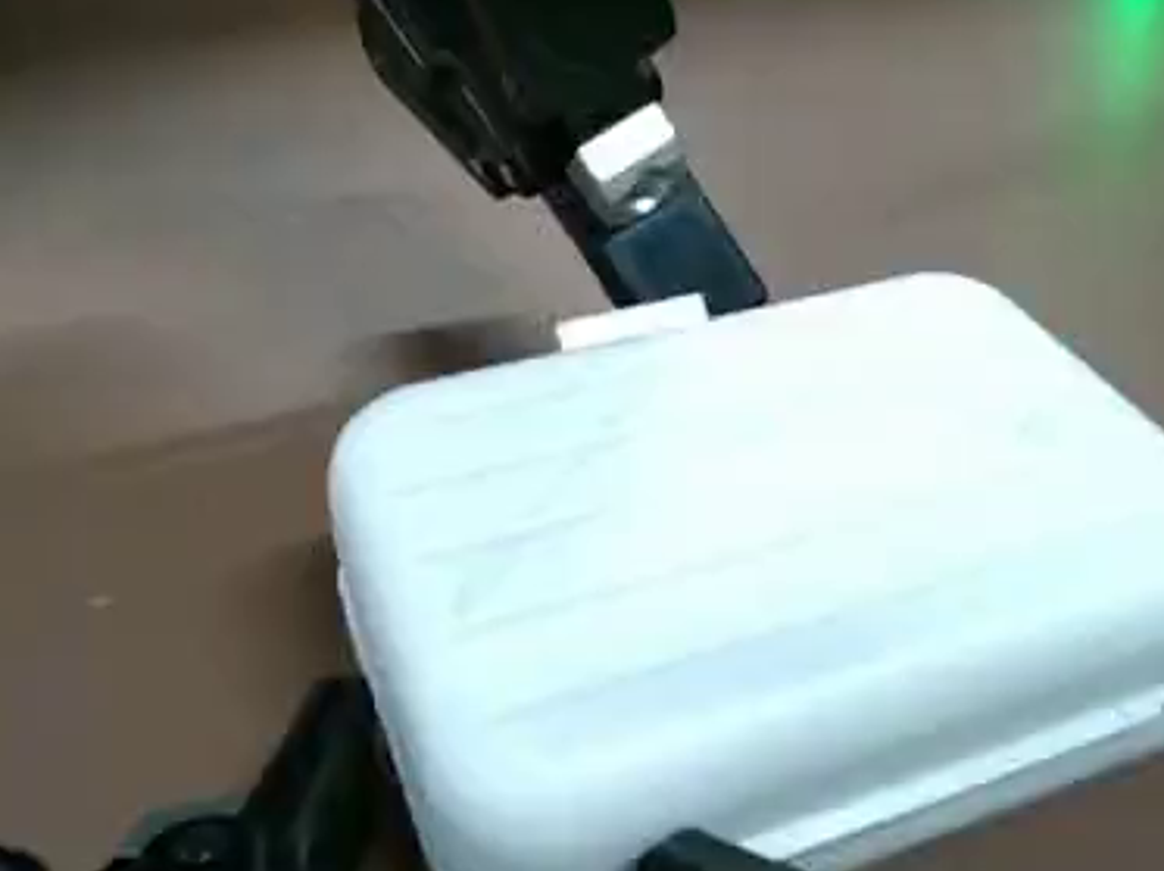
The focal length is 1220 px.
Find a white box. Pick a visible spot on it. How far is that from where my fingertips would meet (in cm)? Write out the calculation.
Where the fingertips would meet: at (528, 744), depth: about 15.6 cm
White box: at (819, 582), depth: about 13.5 cm
Forward = object depth - fingertip depth = 13.5 - 15.6 = -2.1 cm
Right of the fingertips: about 3.3 cm
Down from the fingertips: about -2.5 cm
Distance = sqrt(forward^2 + right^2 + down^2) = sqrt((-2.1)^2 + 3.3^2 + (-2.5)^2) = 4.6 cm
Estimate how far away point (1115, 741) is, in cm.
14.8
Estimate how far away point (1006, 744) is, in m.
0.141
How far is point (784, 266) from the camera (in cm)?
28.4
